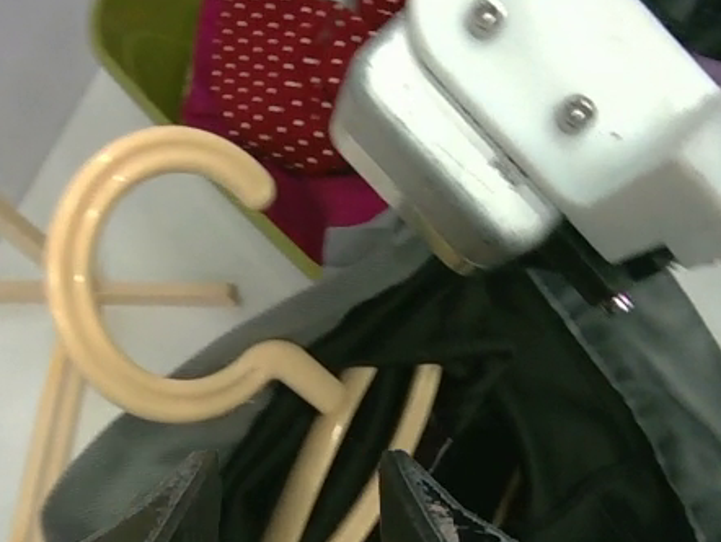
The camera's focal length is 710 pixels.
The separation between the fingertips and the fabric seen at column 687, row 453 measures 154 mm.
